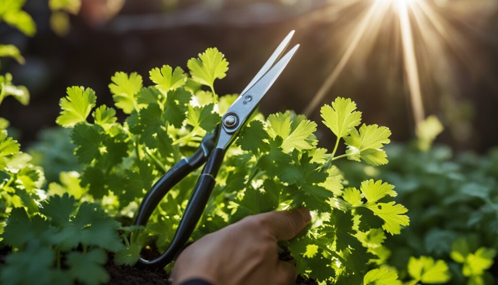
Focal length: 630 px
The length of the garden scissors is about 188 mm.
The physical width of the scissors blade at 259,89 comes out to 10 mm.
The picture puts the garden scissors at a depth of 430 mm.
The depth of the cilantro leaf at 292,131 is 425 mm.
